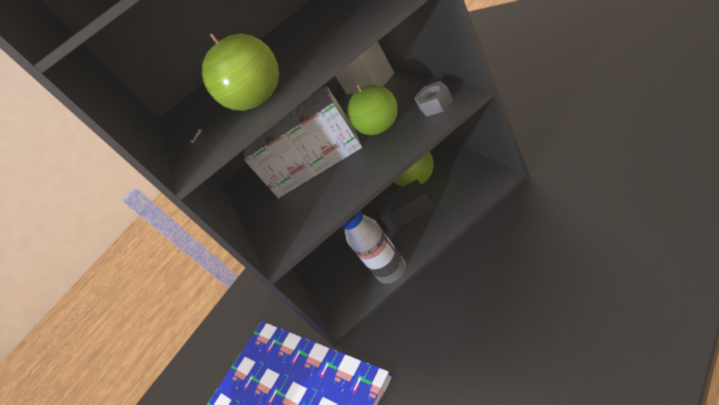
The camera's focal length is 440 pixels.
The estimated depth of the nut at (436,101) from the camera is 53.1 cm.
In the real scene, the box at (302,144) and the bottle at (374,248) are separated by 16.1 cm, point to point.
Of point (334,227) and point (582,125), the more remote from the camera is point (582,125).
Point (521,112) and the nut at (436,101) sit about 24.2 cm from each other.
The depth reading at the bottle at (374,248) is 54.5 cm.
